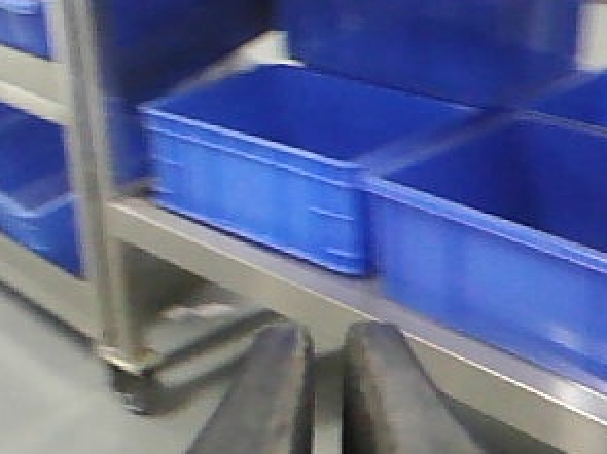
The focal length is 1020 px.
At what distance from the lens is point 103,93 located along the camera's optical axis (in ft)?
5.096

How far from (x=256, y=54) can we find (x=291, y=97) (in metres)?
0.187

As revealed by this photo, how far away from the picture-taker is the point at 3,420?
5.745 ft

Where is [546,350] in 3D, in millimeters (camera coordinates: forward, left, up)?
(1123, -265, -134)

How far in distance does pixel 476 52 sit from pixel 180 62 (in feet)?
1.683

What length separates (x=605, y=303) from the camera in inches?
40.97

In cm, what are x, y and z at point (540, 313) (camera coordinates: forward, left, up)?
(111.0, -25.6, -9.3)

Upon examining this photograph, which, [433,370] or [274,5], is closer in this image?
[433,370]

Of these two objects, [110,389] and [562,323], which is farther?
[110,389]

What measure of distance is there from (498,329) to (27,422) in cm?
91.8

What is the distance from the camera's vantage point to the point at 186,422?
5.653 ft

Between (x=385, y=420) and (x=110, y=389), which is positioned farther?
(x=110, y=389)

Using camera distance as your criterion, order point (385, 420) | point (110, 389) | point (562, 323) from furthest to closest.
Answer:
point (110, 389), point (562, 323), point (385, 420)

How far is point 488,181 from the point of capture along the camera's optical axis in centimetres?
140.2

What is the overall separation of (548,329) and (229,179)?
1.759 ft

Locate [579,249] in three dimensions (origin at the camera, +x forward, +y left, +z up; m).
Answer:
(1.050, -0.284, -0.023)

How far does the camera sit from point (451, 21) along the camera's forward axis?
1.500 meters

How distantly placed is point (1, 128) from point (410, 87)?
988 mm

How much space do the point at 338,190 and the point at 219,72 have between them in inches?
21.92

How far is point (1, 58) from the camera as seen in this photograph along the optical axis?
1770 millimetres

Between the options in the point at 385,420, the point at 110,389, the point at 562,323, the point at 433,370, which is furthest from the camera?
the point at 110,389

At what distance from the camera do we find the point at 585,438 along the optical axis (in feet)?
3.457

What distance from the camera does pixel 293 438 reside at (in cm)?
9.1
